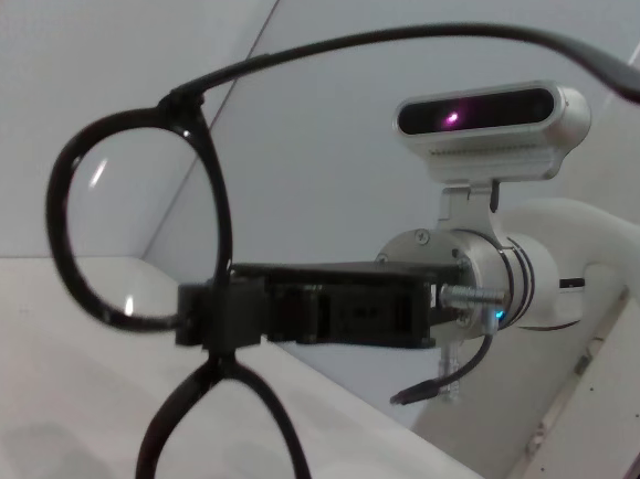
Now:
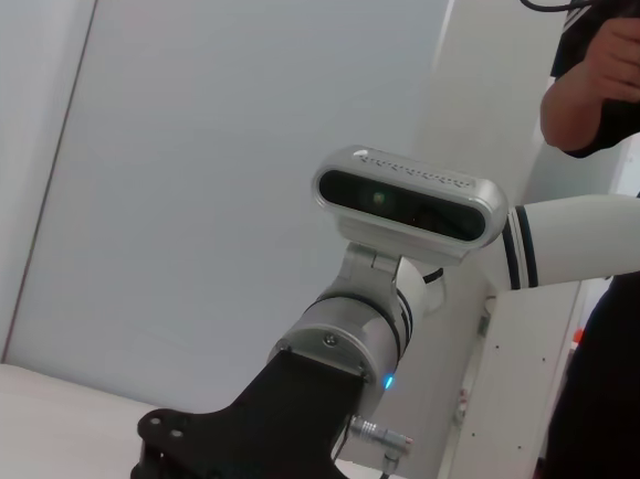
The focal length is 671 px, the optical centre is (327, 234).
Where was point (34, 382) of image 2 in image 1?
[162, 286]
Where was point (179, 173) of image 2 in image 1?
[336, 129]
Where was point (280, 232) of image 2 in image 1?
[417, 207]
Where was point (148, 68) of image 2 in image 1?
[334, 24]
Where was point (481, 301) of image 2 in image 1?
[586, 341]
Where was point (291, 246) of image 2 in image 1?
[424, 224]
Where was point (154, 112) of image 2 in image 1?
[328, 65]
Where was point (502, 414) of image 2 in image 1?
[578, 458]
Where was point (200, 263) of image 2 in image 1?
[334, 218]
